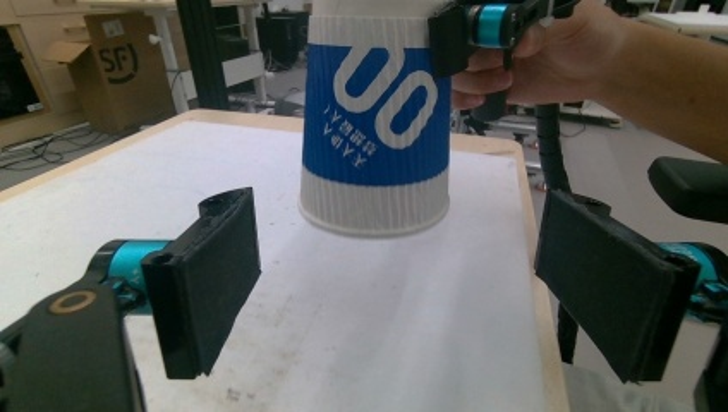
What's the camera depth reading for the cardboard box @ (121, 72), in millimeters?
2148 millimeters
What's the camera depth reading for the spot at pixel (423, 273), in millimeters?
284 millimeters
What's the camera depth reading for the spot at pixel (189, 263), in millimeters?
67 millimeters
What's the camera depth reading for the spot at pixel (471, 309), in millimeters?
253 millimeters
What's the camera depth reading for the spot at pixel (126, 112), in millimeters?
2224 millimeters
What's the camera depth reading for the spot at pixel (121, 121), in millimeters?
2214 millimeters
What's the distance to the spot at pixel (359, 133) from the camera position, in millimeters?
143 millimeters
